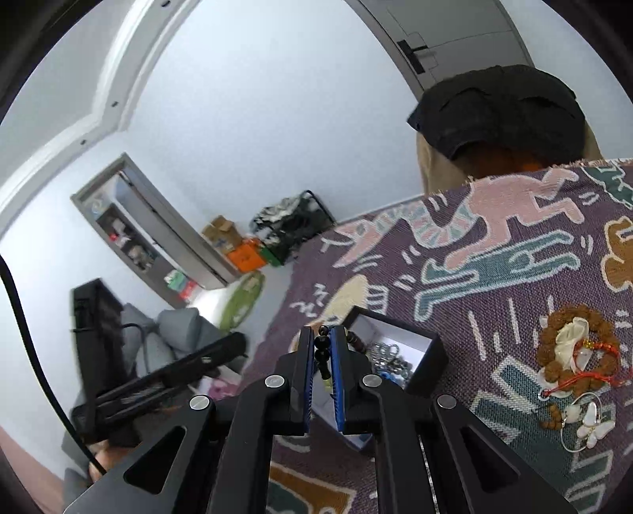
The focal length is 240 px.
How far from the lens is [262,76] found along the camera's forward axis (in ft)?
3.951

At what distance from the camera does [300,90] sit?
1.252 metres

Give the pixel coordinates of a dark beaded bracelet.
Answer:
(323, 352)

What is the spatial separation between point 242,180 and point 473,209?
1978 mm

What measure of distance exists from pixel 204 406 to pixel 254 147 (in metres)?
1.940

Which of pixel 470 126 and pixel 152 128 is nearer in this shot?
pixel 470 126

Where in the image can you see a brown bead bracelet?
(576, 348)

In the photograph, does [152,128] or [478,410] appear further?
[152,128]

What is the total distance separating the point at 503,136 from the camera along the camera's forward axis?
0.364 meters

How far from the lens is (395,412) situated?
65mm

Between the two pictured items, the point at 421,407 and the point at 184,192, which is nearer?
the point at 421,407

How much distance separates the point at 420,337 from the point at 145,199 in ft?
9.715

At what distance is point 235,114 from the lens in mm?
1460

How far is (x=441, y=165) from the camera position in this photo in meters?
0.461

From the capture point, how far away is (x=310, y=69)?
112.4 centimetres

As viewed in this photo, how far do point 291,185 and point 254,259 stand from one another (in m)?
0.986

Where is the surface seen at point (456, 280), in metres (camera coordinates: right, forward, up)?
(0.164, 0.262, -0.010)

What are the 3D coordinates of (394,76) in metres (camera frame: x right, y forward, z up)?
(0.430, 1.036, 1.142)

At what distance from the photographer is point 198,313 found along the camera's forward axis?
138.6 centimetres
